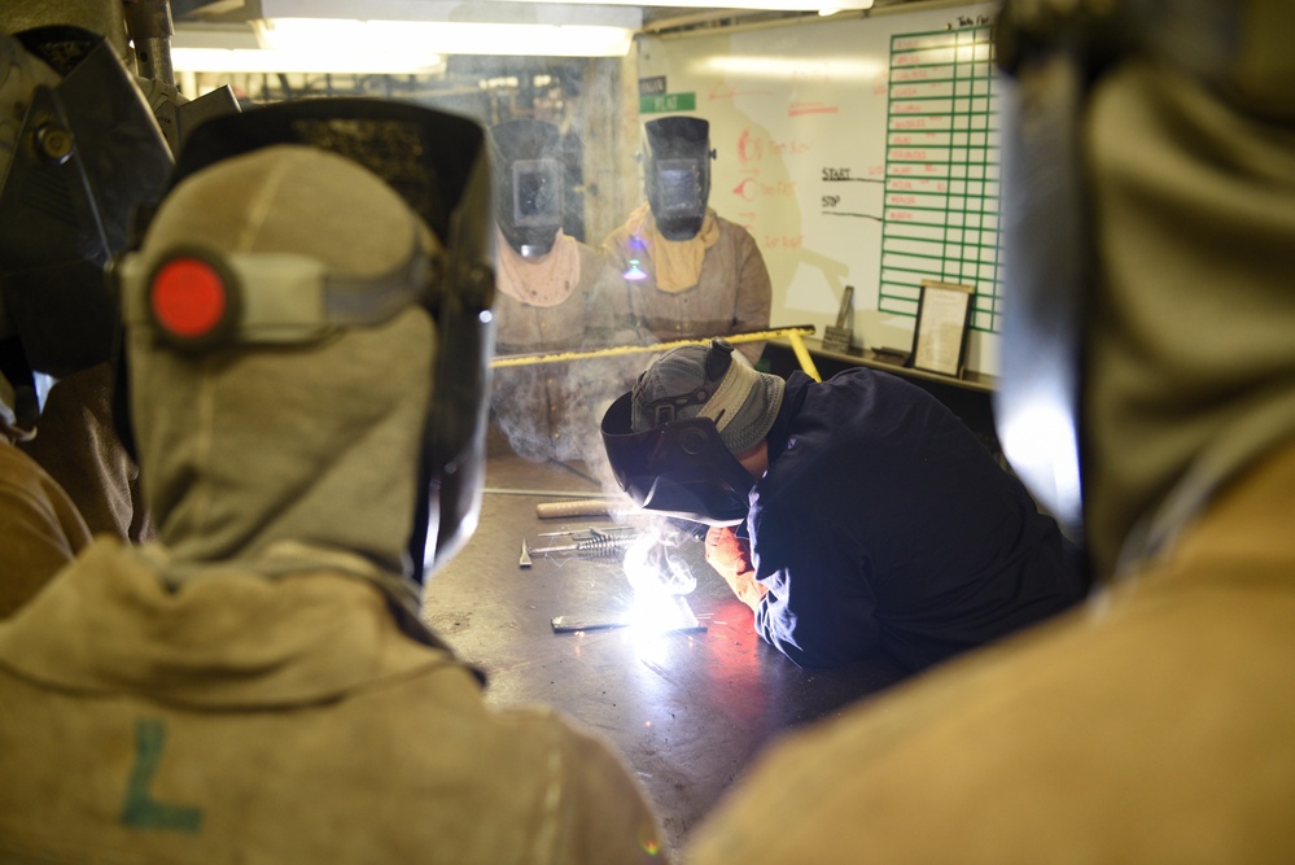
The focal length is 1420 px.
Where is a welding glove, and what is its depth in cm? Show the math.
Position in the image: (734, 564)
Endpoints: (713, 525), (757, 606)
Span in the image = √((757 − 713)² + (606 − 525)²) = 92 px
Real span ≈ 15.0 cm
Distance = focal length × real span ÷ span in the image = 1420 × 15.0 ÷ 92 = 231.5 cm
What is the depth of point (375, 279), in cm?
118.9
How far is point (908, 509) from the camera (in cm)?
209.8
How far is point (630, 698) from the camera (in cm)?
194.4
